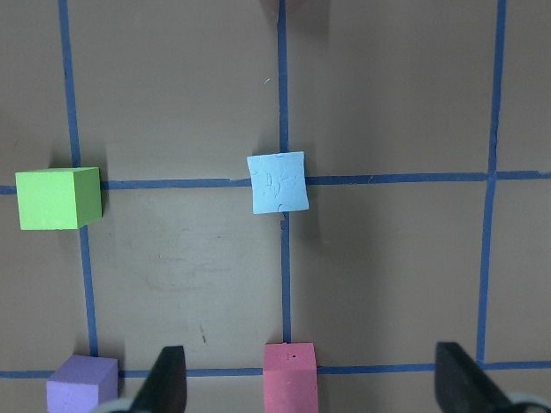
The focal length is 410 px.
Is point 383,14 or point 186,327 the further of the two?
point 186,327

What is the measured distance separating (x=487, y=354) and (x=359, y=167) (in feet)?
0.938

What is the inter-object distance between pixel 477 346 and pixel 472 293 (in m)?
0.070

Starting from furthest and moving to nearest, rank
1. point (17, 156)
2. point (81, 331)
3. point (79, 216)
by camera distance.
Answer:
point (81, 331), point (17, 156), point (79, 216)

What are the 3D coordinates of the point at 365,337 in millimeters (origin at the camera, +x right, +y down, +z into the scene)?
(112, 162, 509)

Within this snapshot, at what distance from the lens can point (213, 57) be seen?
46.0 centimetres

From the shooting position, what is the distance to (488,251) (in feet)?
1.611

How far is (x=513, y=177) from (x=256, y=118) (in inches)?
12.04

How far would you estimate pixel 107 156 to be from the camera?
477 mm

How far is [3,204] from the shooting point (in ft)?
1.595

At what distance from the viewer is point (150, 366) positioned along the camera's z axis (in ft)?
1.696

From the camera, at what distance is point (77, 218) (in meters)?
0.427

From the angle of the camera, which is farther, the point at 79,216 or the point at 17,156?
the point at 17,156

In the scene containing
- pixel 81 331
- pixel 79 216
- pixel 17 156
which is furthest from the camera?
pixel 81 331

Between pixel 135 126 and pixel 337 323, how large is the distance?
33.7cm

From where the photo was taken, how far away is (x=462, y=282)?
1.631 feet

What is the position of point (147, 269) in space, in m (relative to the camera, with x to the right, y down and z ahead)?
(-0.156, 0.076, 0.498)

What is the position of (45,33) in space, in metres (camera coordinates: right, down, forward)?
(-0.257, -0.194, 0.457)

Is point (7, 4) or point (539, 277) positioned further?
point (539, 277)

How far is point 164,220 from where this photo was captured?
48.9 centimetres

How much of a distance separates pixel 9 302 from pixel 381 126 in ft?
1.635

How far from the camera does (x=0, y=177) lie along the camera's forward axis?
1.579ft

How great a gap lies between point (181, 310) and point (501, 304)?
0.391m
